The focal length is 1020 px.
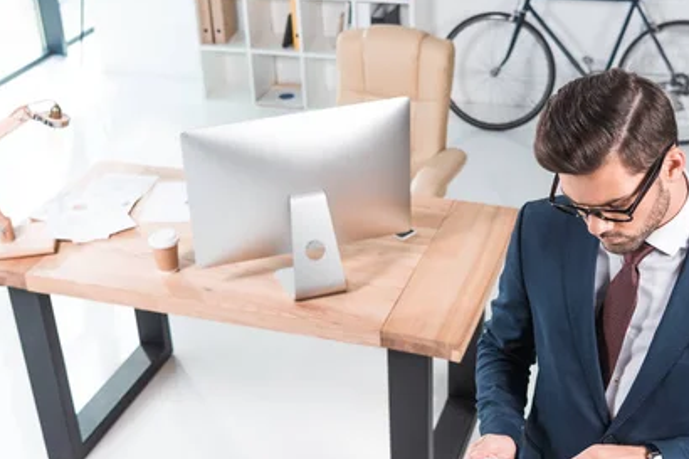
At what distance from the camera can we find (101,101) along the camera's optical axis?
620 cm

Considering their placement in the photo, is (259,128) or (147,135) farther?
(147,135)

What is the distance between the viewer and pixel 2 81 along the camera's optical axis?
6.49 meters

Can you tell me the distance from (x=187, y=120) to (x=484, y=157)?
1.78m

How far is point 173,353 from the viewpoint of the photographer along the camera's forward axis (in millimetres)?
3811

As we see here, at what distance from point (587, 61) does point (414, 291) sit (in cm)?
313

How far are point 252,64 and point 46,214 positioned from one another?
115 inches

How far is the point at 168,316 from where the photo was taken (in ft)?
12.9

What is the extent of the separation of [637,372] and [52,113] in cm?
195

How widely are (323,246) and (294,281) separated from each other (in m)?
0.13

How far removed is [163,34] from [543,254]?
16.8ft

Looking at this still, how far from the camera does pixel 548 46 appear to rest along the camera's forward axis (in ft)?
17.4

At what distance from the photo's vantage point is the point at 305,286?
105 inches

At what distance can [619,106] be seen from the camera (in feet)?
4.53

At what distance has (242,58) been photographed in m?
6.26

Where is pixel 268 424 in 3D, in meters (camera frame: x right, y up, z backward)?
(-0.26, -0.65, -3.42)

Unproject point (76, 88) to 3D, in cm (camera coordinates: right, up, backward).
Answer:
(-168, 89, -643)

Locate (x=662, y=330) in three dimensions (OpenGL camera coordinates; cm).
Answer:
(48, -15, -153)

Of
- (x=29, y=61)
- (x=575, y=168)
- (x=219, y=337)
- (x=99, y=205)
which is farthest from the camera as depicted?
(x=29, y=61)

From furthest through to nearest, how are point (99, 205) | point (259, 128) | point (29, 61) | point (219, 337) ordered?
point (29, 61) > point (219, 337) > point (99, 205) > point (259, 128)

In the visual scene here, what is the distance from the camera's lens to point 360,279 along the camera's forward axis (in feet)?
9.15

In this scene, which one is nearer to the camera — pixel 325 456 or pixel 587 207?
pixel 587 207

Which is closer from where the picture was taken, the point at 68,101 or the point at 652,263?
the point at 652,263
